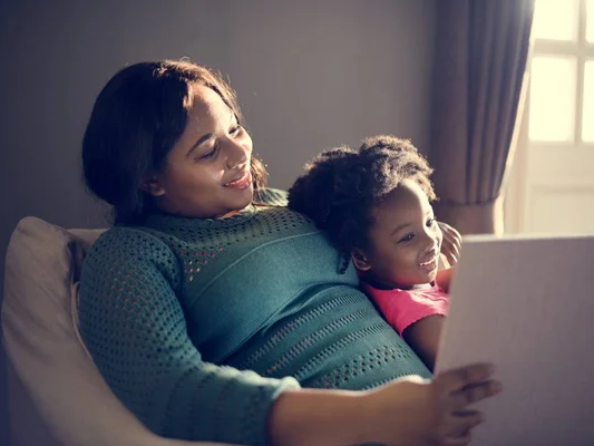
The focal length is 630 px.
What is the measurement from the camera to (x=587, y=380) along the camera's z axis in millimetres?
821

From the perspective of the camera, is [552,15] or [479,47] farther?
[552,15]

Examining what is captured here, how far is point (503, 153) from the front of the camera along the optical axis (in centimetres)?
219

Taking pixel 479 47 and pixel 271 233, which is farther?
pixel 479 47

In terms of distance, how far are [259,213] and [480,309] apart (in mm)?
625

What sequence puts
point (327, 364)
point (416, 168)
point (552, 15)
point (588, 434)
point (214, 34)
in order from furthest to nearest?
point (552, 15)
point (214, 34)
point (416, 168)
point (327, 364)
point (588, 434)

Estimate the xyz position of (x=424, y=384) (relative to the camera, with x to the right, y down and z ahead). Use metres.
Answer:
(0.15, 0.20, 0.76)

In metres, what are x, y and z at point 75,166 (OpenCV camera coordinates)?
(-0.64, -0.16, 1.81)

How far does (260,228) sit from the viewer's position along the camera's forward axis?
1216mm

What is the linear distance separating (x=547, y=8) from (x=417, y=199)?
1.85m

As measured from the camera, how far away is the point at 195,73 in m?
1.27

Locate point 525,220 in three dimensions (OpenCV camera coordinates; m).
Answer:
(0.98, -0.01, 2.69)

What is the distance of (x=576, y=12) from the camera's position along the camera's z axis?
2.68 meters

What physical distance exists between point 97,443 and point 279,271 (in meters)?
0.41

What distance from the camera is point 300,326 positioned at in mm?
1115

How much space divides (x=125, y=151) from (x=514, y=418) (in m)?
0.81

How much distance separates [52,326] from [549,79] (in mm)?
2344

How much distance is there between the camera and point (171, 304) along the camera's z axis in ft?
3.16

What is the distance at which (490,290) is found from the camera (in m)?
0.72

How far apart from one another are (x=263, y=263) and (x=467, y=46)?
4.70 feet

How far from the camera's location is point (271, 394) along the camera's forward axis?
805 millimetres

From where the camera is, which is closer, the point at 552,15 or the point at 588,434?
the point at 588,434

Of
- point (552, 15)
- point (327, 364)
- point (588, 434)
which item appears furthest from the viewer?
point (552, 15)
